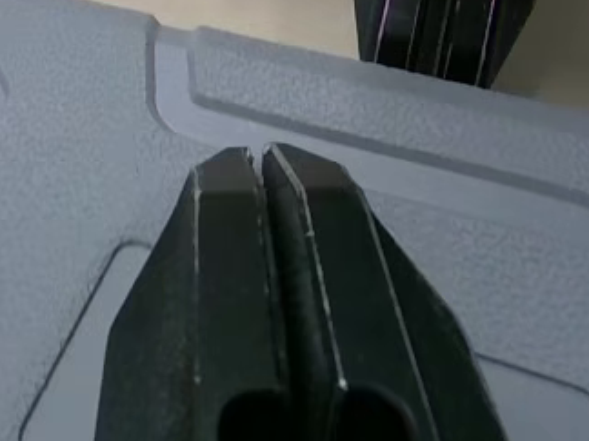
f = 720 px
Quick one: the surface at (x=509, y=22) or the surface at (x=104, y=213), which is farther out from the camera? Answer: the surface at (x=509, y=22)
For this image, is the camera closer to the surface at (x=499, y=15) or not, when compared with the surface at (x=75, y=211)? Answer: no
Depth estimate for the surface at (x=306, y=153), please. A rough figure will do. Answer: 8 cm
